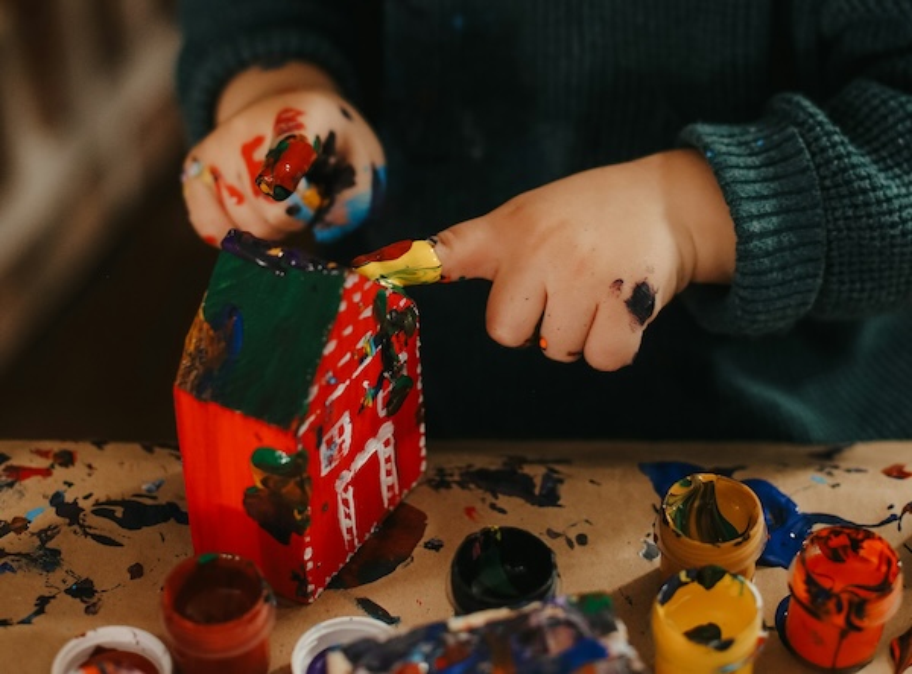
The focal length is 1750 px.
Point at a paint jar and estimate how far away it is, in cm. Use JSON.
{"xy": [710, 525], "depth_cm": 54.0}
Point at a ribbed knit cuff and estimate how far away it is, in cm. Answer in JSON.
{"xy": [762, 227], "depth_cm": 59.0}
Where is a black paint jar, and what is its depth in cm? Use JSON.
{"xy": [502, 569], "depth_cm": 52.2}
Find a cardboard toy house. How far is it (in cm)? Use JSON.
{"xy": [297, 411], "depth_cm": 49.9}
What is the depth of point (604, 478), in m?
0.587
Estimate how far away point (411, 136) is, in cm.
72.5
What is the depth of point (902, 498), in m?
0.575
